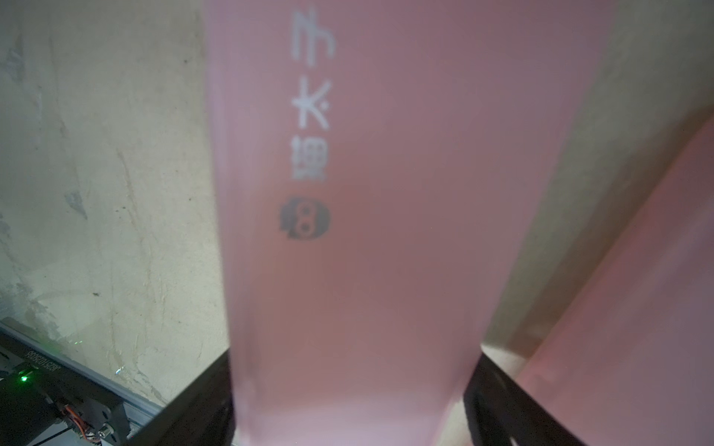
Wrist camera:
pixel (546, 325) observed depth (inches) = 3.7
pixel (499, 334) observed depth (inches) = 3.9
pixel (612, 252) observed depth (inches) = 3.1
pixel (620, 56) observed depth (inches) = 2.5
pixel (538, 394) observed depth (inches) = 3.9
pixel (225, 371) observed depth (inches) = 3.2
